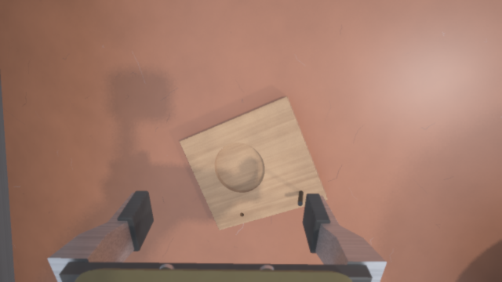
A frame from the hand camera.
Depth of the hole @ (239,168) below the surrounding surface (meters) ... 0.005m
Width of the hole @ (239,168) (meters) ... 0.049m
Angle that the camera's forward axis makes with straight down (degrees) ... 18°
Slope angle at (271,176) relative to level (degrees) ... 0°
